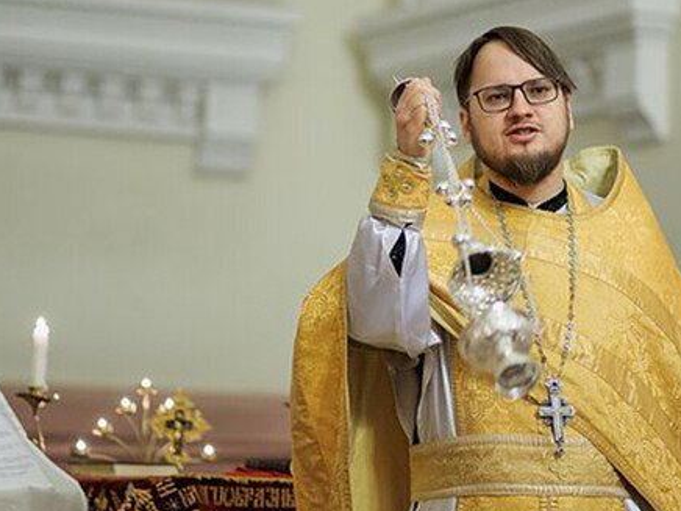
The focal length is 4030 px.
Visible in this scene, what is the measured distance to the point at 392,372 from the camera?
808cm

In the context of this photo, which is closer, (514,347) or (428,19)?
(514,347)

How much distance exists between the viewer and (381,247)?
753 cm

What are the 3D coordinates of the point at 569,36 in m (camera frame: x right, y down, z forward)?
(0.75, -0.72, 13.24)

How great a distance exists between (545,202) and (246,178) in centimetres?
633

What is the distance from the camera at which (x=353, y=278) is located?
765 centimetres

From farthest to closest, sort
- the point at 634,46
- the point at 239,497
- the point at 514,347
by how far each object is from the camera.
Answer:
the point at 634,46 → the point at 239,497 → the point at 514,347

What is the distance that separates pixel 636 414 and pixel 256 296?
673 cm

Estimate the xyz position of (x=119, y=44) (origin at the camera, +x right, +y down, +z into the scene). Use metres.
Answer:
(-0.77, -0.74, 14.07)

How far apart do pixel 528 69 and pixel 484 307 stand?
5.79ft

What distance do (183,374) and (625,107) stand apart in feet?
7.27

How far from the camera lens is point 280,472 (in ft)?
32.8

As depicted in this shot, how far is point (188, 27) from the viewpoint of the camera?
14.2 m

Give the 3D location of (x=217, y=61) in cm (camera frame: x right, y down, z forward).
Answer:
(-43, -69, 1428)

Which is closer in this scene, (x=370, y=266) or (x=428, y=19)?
(x=370, y=266)

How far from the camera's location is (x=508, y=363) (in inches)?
237

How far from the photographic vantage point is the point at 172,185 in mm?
14443

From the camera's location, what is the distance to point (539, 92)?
7953mm

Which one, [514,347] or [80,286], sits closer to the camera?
[514,347]

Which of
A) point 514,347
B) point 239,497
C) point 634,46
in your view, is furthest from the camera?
point 634,46

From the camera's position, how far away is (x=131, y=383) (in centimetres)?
1412

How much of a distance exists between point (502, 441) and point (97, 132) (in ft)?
22.1

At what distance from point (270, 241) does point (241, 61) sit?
0.71 m
